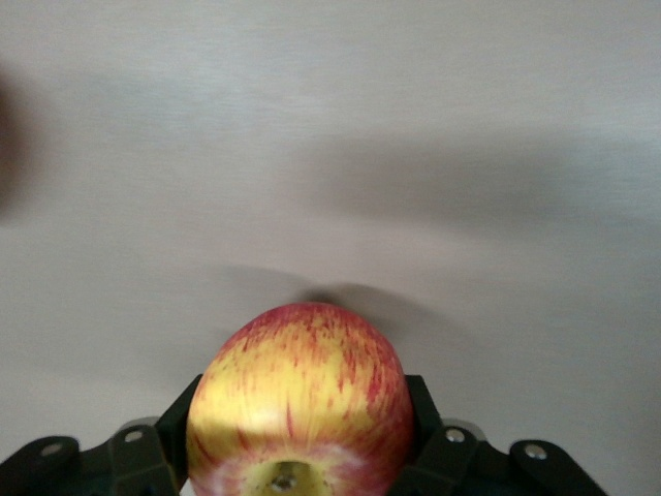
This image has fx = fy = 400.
(1) Need depth of the point at [327, 19] from the camera. I need it in cm.
Solution: 14.4 centimetres
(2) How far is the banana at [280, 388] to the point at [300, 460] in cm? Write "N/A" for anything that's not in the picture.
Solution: N/A
(3) What's the distance from my viewpoint to the point at [212, 265] in cm?
Solution: 17.6 centimetres
(4) Point to an apple, then give the depth in cm. Write "N/A" for anything that's not in the picture.
Solution: [302, 404], 10.6 centimetres
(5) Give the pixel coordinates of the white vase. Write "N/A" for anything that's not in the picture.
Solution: N/A
